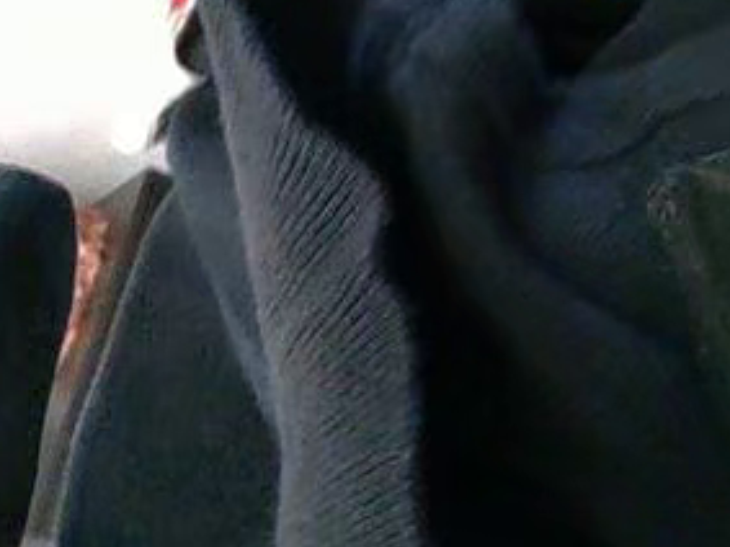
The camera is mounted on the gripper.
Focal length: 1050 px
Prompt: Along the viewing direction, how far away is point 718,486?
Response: 4.1 in

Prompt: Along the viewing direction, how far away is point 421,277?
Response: 4.6 in

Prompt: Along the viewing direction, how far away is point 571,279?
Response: 4.3 in

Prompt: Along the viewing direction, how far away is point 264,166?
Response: 4.7 in

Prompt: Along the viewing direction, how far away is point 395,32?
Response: 5.1 in

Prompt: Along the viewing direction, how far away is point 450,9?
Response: 4.9 in

